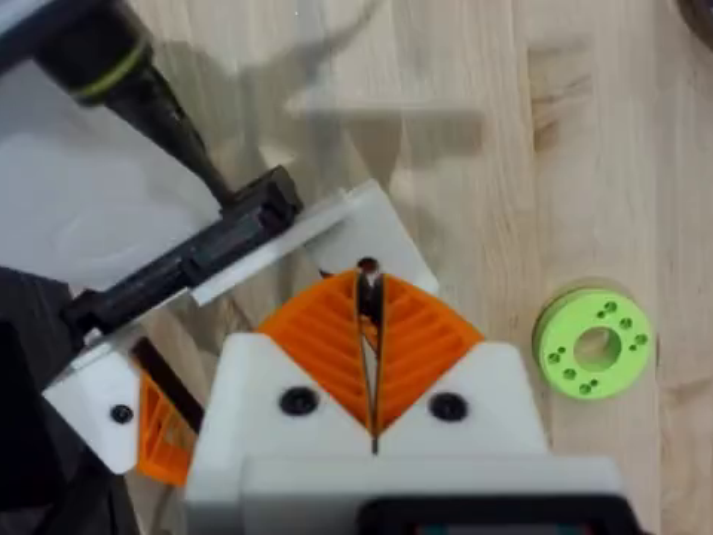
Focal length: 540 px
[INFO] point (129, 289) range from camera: 21 cm.
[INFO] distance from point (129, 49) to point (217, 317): 33 cm.
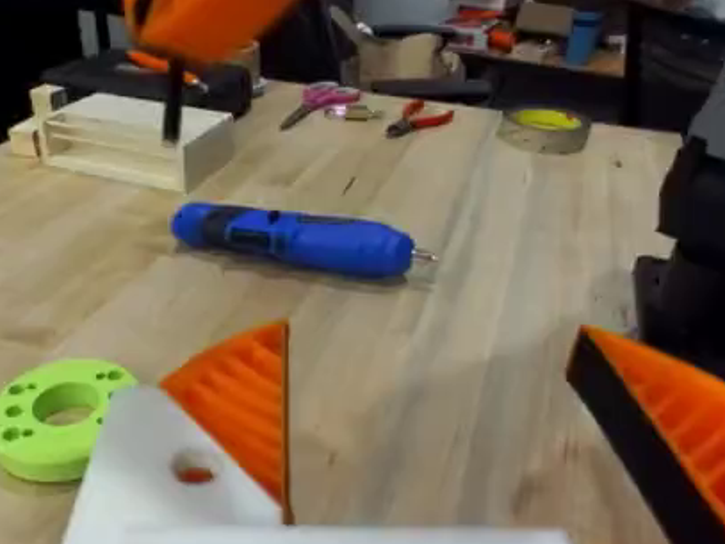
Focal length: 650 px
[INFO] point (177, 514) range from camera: 12 cm.
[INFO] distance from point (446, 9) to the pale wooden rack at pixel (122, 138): 169 cm.
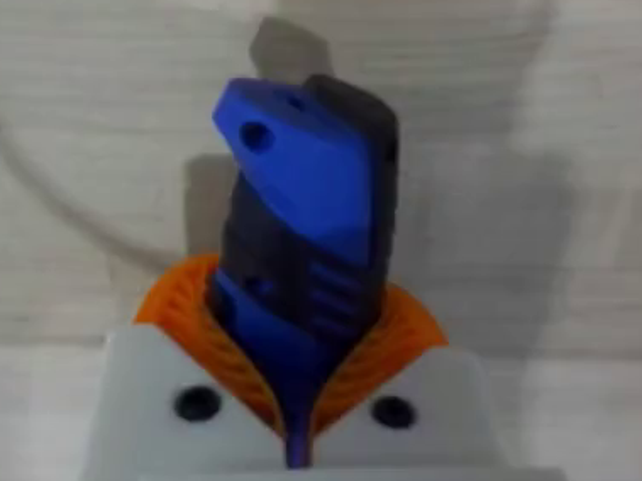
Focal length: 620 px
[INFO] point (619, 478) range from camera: 30 cm.
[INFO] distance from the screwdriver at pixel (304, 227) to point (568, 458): 20 cm.
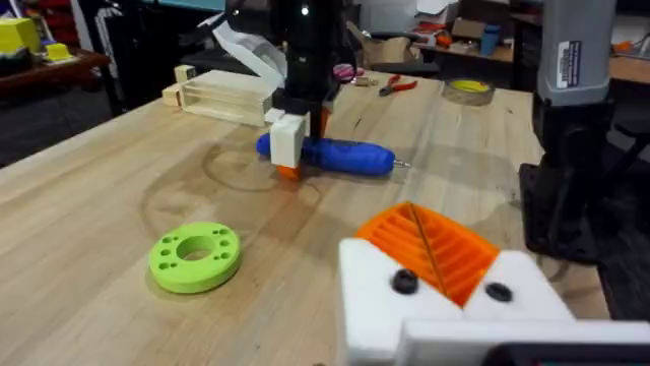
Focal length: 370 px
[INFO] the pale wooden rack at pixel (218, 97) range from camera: 69 cm.
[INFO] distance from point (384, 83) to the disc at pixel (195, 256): 66 cm.
